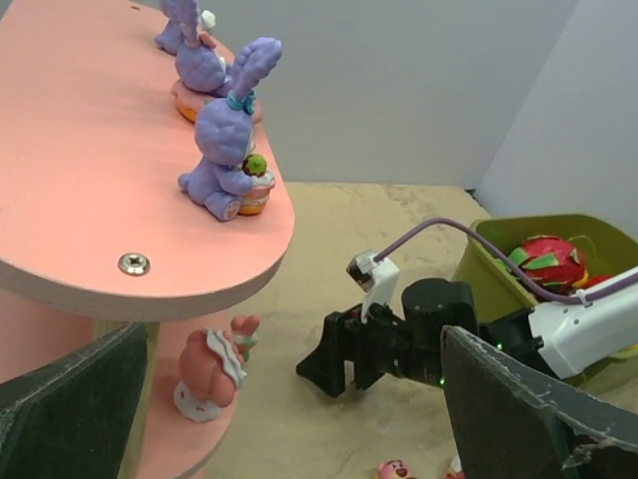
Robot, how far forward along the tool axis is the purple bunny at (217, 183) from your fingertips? The purple bunny at (217, 183) lies ahead of the gripper tips, along the gripper axis, by 11.7 cm.
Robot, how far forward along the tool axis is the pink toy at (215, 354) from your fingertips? The pink toy at (215, 354) lies ahead of the gripper tips, along the gripper axis, by 8.9 cm.
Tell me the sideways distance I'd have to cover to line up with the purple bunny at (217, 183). Relative to the jaws, the side-to-side position of the purple bunny at (217, 183) is 4.3 cm left.
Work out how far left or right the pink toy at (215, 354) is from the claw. The sideways correction needed to align the end effector with the pink toy at (215, 354) is 6.0 cm left.
